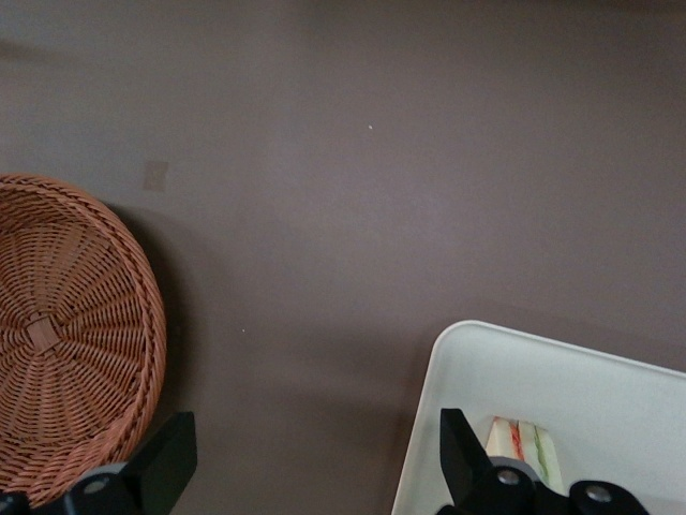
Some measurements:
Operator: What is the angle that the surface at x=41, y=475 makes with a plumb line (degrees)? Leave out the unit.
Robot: 35
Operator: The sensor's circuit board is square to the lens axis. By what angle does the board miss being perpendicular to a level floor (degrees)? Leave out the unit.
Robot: 81
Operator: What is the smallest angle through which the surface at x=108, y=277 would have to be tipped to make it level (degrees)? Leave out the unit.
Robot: 2
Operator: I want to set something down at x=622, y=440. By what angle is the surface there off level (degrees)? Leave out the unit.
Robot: 1
